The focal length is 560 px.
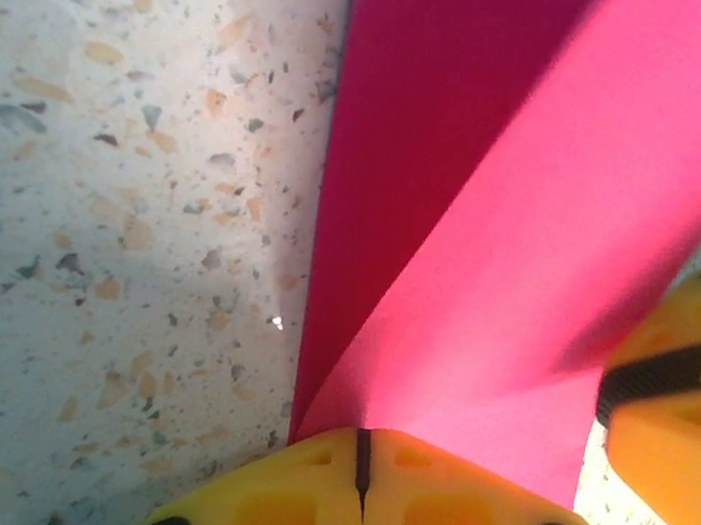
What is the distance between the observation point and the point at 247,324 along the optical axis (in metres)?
0.076

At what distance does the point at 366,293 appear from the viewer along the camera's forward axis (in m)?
0.079

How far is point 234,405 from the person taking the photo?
0.257 ft

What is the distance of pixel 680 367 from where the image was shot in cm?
11.3

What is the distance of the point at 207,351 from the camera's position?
74 millimetres

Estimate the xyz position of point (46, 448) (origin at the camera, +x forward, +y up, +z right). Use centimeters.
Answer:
(6.4, -2.2, -3.5)

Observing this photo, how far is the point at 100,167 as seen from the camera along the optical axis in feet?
0.198

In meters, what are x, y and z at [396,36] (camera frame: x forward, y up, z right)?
(0.069, 0.028, 0.006)

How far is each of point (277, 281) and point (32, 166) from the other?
1.31 inches

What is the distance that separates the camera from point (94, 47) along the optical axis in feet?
0.187

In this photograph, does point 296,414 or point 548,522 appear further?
point 296,414

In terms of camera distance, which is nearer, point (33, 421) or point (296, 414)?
point (33, 421)

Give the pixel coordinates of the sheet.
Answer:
[500,199]

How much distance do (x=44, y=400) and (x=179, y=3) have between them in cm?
4.7

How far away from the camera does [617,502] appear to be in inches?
6.80

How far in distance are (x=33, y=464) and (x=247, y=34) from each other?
56mm

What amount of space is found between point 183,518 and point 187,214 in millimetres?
35
